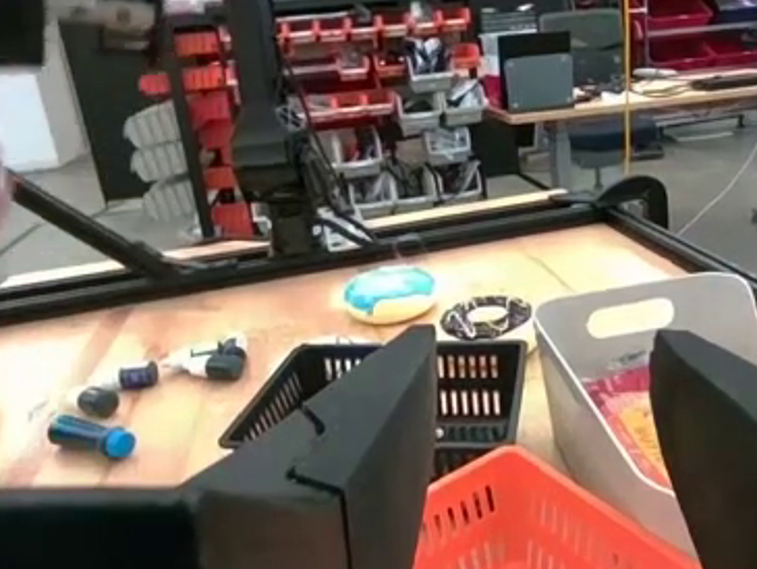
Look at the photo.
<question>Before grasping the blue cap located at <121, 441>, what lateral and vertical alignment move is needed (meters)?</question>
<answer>left: 0.233, down: 0.209</answer>
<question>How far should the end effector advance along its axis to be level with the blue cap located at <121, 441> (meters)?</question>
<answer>0.249</answer>
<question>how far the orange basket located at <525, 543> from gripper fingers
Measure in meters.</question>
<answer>0.221</answer>
